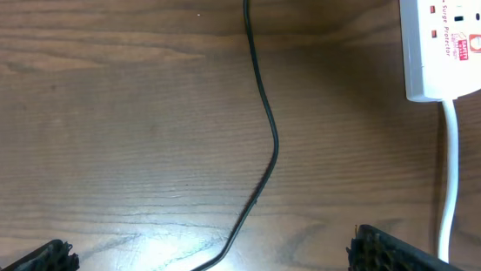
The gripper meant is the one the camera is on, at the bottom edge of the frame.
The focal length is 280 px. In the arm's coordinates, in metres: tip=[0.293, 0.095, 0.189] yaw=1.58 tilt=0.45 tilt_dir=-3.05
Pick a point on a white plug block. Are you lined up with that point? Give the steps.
White plug block: at (442, 23)
Where the gripper would land: (210, 192)
Gap right in the image ≈ 0.209 m
Gap up in the image ≈ 0.161 m
Image right, in the arm's axes = (cos(yaw), sin(yaw)) = (cos(1.58), sin(1.58)) = (-0.009, 1.000)
Image up, in the arm's axes = (-sin(yaw), cos(yaw)) = (-1.000, -0.009)
Move = gap right × image right + gap up × image up = 0.209 × (-0.009, 1.000) + 0.161 × (-1.000, -0.009) = (-0.163, 0.208) m
Target = tip + move = (0.293, 0.095) + (-0.163, 0.208) = (0.130, 0.303) m
Distance to move = √((-0.163)² + 0.208²) = 0.264 m
Lined up (within 0.02 m)? 0.264 ≥ 0.02, so no
